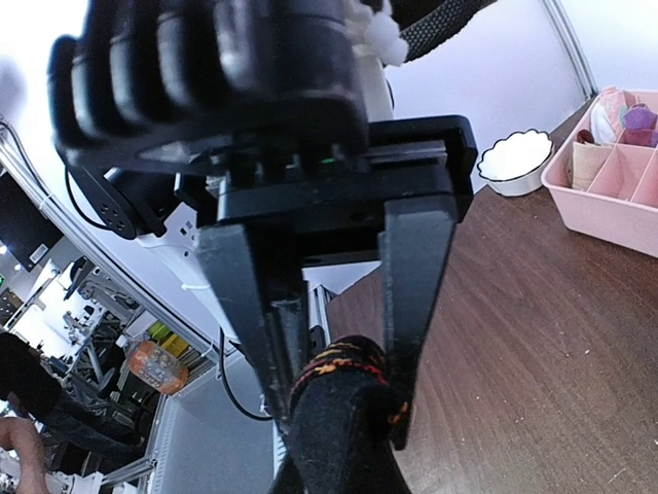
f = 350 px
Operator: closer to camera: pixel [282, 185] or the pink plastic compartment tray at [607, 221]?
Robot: Pixel [282, 185].
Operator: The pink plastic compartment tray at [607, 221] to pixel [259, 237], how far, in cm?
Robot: Approx. 38.7 cm.
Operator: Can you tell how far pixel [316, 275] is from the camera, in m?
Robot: Approx. 0.696 m.
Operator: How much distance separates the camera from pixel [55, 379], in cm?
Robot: Approx. 202.1 cm.
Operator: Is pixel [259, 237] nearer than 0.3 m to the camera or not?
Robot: Yes.
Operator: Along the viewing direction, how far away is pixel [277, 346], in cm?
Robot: Approx. 10.3 cm.
